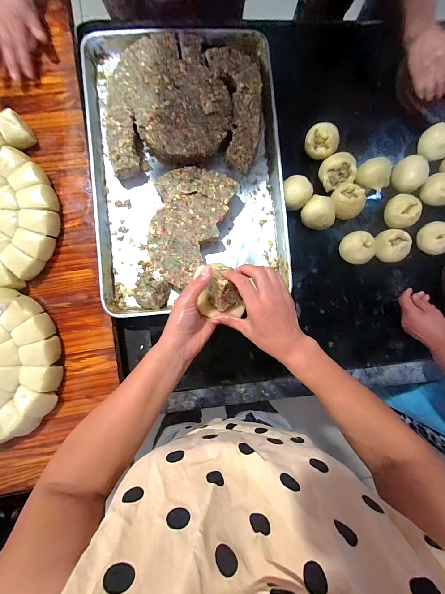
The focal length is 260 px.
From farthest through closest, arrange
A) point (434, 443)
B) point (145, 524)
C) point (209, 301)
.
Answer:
point (434, 443), point (209, 301), point (145, 524)

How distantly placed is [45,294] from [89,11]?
814 millimetres

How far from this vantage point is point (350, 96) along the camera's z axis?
706mm

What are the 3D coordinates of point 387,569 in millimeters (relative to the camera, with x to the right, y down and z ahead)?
(117, 193, 184)

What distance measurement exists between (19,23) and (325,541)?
89.8 centimetres

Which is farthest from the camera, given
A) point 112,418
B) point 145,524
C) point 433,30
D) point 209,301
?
point 433,30

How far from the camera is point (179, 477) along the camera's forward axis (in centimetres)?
25.2

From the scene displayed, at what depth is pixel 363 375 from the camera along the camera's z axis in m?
0.631

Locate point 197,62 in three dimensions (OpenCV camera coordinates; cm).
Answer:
(-5.4, -49.7, 54.9)

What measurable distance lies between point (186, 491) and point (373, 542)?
6.13 inches

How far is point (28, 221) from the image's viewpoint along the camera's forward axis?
495 mm

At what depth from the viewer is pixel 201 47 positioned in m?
0.555

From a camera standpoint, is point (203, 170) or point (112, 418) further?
point (203, 170)

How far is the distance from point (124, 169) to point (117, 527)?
0.569 metres

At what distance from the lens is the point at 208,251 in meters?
0.596

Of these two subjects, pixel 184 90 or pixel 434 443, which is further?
pixel 434 443

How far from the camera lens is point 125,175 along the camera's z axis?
0.567 metres

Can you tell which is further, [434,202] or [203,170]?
[434,202]

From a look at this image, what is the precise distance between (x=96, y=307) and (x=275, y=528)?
0.474m

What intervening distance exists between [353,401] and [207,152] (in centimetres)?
54.4

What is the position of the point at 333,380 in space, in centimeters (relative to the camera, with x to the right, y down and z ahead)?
(15.3, 11.5, 35.6)

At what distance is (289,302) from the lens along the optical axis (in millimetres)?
371

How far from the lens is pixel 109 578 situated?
16.9cm
